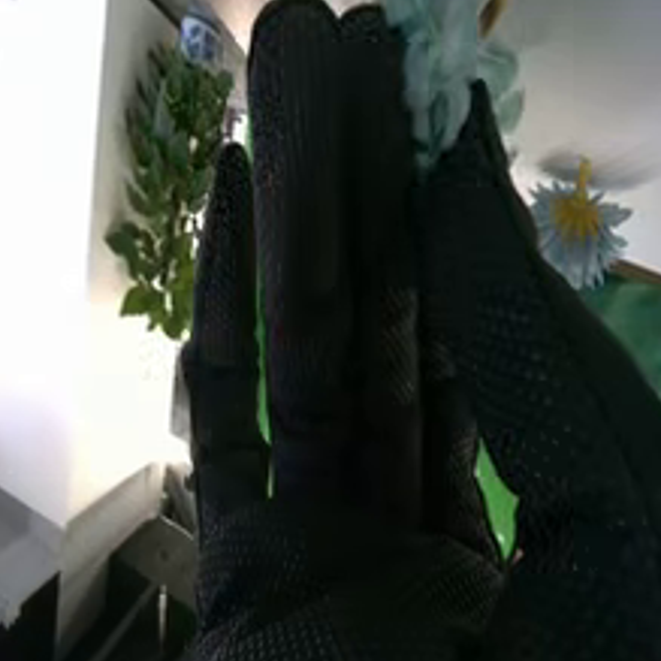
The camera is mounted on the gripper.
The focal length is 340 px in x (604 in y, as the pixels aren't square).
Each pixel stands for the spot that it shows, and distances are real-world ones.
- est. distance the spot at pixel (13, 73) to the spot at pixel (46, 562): 5.9ft
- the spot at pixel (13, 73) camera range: 7.1ft
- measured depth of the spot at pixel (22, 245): 7.4ft
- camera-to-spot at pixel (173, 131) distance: 8.0ft
